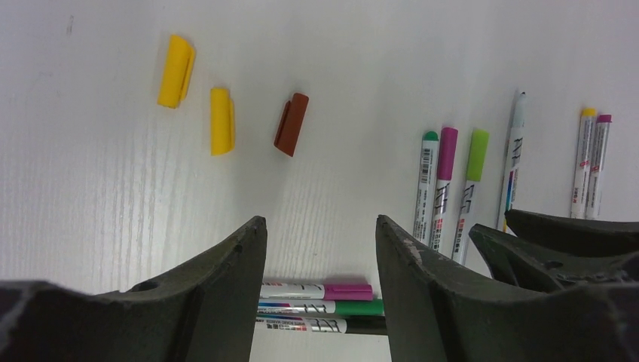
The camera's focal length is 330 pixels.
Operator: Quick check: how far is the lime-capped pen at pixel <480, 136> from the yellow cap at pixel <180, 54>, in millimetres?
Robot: 229
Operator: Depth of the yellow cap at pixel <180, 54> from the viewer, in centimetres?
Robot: 19.2
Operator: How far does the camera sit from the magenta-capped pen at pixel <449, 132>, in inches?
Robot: 10.0
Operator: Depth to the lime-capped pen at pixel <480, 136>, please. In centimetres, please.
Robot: 26.6
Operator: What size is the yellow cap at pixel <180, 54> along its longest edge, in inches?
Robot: 1.6
